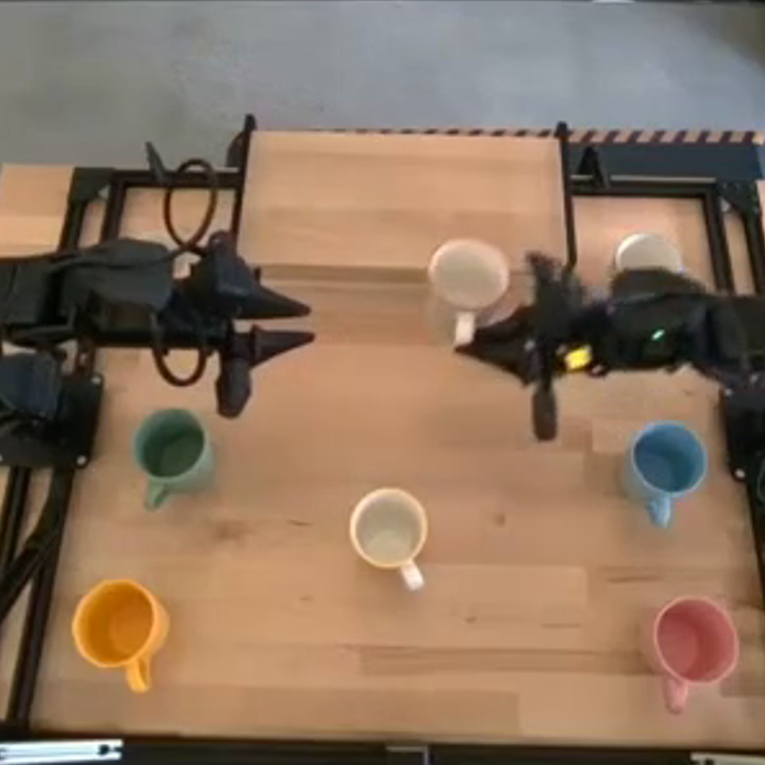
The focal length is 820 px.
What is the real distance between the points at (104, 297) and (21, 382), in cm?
31.6
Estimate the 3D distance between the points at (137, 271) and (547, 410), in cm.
37.1
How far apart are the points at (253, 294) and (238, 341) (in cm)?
6.0
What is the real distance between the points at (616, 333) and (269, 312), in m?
0.335
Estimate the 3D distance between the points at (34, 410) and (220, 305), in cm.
33.5
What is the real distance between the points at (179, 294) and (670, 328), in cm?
43.1
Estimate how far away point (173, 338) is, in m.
0.739
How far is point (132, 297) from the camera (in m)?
0.645
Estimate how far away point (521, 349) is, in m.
0.773
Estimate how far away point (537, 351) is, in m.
0.789
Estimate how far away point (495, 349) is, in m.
0.796
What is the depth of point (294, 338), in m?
0.786
